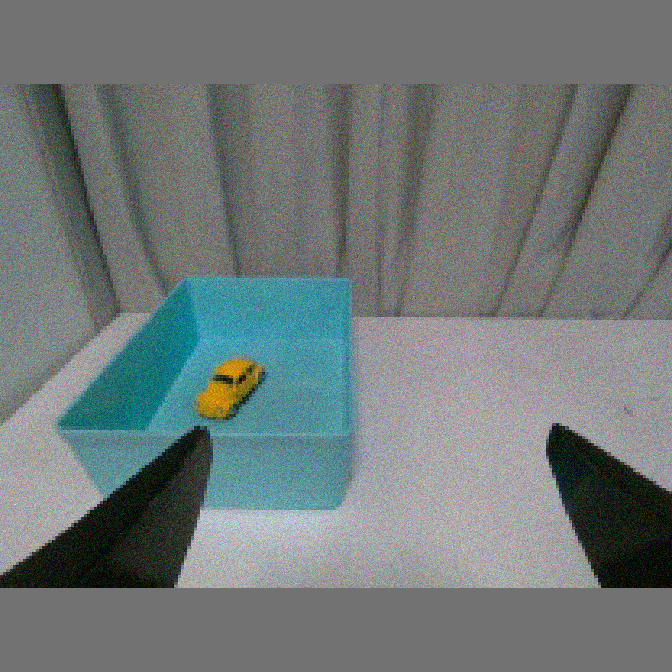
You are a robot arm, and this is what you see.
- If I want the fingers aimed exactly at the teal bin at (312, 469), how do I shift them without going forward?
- left 0.03 m, then down 0.19 m
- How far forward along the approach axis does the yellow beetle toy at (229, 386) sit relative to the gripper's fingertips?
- 0.29 m
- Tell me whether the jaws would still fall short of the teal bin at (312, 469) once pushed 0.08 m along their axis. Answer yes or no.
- yes
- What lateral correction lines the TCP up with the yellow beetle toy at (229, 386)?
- left 0.12 m
